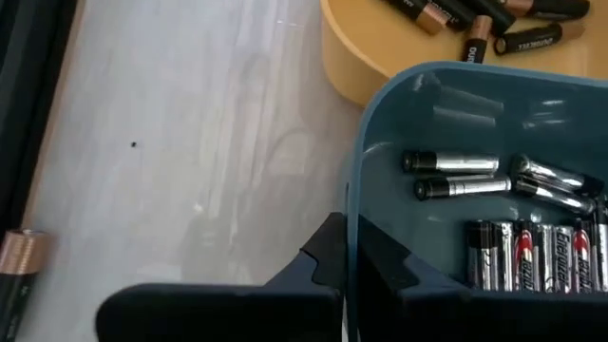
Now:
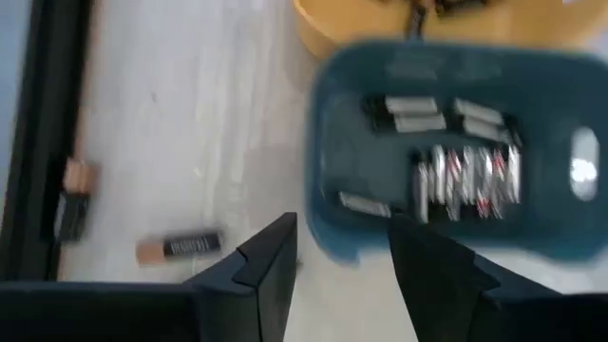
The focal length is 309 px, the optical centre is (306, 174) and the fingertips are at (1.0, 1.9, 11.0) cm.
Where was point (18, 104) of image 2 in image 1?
out of view
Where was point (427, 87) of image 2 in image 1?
[483, 143]
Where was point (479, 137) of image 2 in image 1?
[554, 204]
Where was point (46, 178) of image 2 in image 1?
out of view
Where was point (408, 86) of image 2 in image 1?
[459, 141]
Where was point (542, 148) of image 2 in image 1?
out of view
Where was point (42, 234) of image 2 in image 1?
out of view
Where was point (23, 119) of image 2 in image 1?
out of view
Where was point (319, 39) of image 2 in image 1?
[358, 72]
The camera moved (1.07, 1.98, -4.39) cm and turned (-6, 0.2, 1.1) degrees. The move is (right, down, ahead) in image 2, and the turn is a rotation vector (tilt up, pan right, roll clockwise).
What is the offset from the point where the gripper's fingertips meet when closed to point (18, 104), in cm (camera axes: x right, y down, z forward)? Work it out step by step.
Same point in image 1: out of view, so can't triangulate
Estimated depth ≈ 16.5 cm
Right of the camera ≈ -15.6 cm
Down from the camera ≈ -3.8 cm
Offset = (right, down, depth) - fingertips = (-15.6, -3.8, 16.5) - (1.0, 1.9, 11.0) = (-16.6, -5.7, 5.5) cm
If I closed now, would that point be between the fingertips? no
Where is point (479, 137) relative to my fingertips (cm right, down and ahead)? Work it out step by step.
Same point in image 1: (554, 204)
Lens distortion: small
With the camera's turn undone = (554, 204) rotated by (6, -0.2, -1.1) degrees = (552, 167)
Parallax in x = 552 - 479 = 73 px
Pixels from centre = 552 - 306 = 246 px
Depth = (focal length × move right - pixels from centre × move ahead) / parallax = (309 × 1.07 - 246 × (-4.39)) / 73 = (330.63 - (-1079.94)) / 73 = 1410.57 / 73 = 19.3 cm
Right of the camera = (x - centre x) × depth / focal length = (479 - 306) × 19.3 / 309 = 10.8 cm
Down from the camera = (y - centre y) × depth / focal length = (137 - 174) × 19.3 / 309 = -2.3 cm
Offset = (right, down, depth) - fingertips = (10.8, -2.3, 19.3) - (1.0, 1.9, 11.0) = (9.8, -4.2, 8.3) cm
If I closed now, would that point be between the fingertips? no
